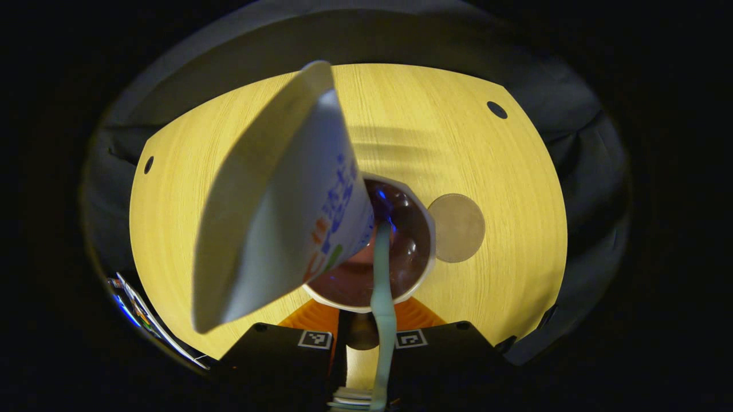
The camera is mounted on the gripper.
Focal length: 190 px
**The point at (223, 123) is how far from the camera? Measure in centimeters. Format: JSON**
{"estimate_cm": 28.3}

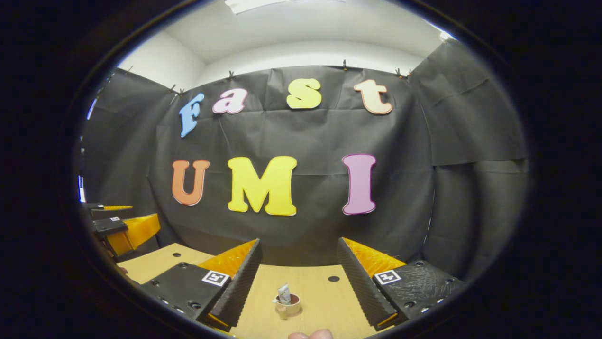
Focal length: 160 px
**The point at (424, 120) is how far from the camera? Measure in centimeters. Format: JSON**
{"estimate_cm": 67.6}

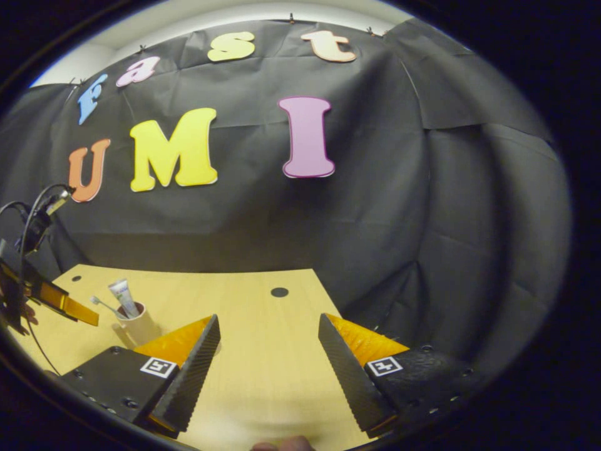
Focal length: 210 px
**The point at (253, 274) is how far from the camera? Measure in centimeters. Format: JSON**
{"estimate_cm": 65.8}

